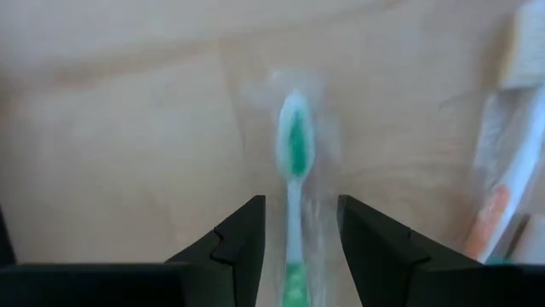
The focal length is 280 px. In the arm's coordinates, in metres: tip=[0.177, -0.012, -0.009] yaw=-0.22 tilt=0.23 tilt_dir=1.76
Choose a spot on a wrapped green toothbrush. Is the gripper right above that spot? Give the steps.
Wrapped green toothbrush: pixel (295, 153)
Where the gripper would land: (300, 202)
Error right in the picture ≈ -0.002 m
Error up in the picture ≈ 0.020 m
Picture right, in the arm's axes = (cos(yaw), sin(yaw)) = (cos(-0.22), sin(-0.22)) = (0.976, -0.218)
Picture up, in the arm's axes = (-sin(yaw), cos(yaw)) = (0.218, 0.976)
Move = error right × picture right + error up × picture up = -0.002 × (0.976, -0.218) + 0.020 × (0.218, 0.976) = (0.002, 0.020) m
Target = tip + move = (0.177, -0.012) + (0.002, 0.020) = (0.179, 0.008) m
Length of the move = √(0.002² + 0.020²) = 0.02010 m
Lined up (within 0.02 m)? 0.02010 ≥ 0.02, so no
